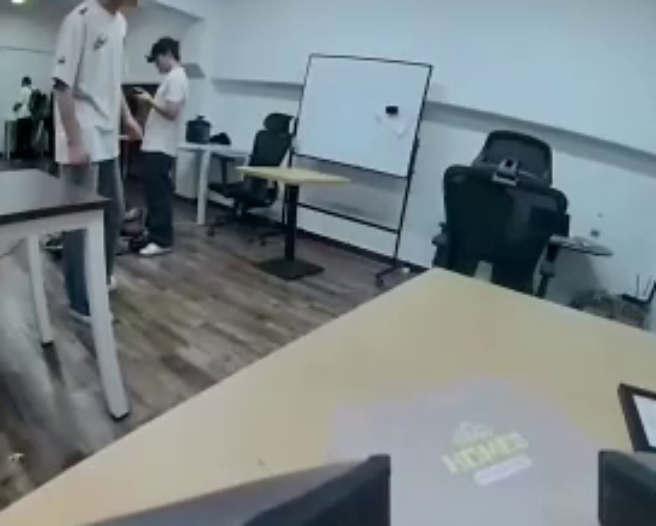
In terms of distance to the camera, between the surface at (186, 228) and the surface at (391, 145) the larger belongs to the surface at (186, 228).
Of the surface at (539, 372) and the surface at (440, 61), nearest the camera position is the surface at (539, 372).
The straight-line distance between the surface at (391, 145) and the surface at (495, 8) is 1.36 meters.
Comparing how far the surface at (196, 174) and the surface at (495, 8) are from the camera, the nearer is the surface at (495, 8).
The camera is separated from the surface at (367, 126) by 2.93 meters.
